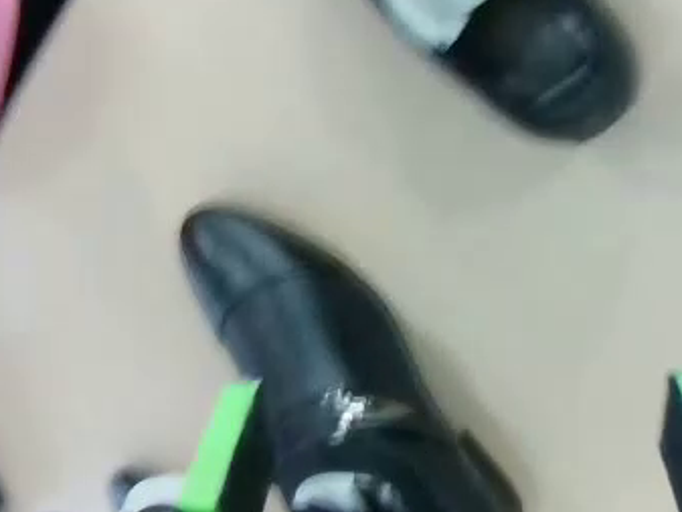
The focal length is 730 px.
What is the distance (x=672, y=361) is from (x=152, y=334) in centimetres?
34.3

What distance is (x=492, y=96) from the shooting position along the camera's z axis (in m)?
0.31

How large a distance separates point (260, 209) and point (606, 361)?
0.22m

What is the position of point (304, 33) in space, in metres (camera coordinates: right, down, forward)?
(-0.023, -0.127, 0.411)

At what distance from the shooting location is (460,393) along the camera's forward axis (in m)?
0.42

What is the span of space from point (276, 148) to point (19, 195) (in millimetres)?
247

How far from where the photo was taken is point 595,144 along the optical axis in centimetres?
35.2

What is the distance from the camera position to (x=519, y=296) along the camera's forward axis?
1.273 feet

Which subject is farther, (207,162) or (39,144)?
(39,144)

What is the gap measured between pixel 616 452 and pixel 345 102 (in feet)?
0.82

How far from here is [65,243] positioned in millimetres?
533

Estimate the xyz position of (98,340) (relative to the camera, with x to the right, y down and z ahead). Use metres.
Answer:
(-0.185, 0.066, 0.538)

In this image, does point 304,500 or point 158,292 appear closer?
point 304,500

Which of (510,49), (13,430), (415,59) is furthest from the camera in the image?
(13,430)

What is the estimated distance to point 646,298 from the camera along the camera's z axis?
0.36 metres

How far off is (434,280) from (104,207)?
247 millimetres

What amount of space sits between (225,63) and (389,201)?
0.14 meters

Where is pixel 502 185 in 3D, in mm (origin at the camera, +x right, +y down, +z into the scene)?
(85, -37, 379)

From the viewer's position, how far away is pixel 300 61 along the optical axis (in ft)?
1.36

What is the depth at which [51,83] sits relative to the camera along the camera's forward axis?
0.51m

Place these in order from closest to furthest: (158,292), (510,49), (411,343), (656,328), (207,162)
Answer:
(510,49)
(656,328)
(411,343)
(207,162)
(158,292)

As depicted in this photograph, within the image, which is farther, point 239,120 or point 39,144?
point 39,144

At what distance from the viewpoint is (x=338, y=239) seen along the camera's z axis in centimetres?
42.8
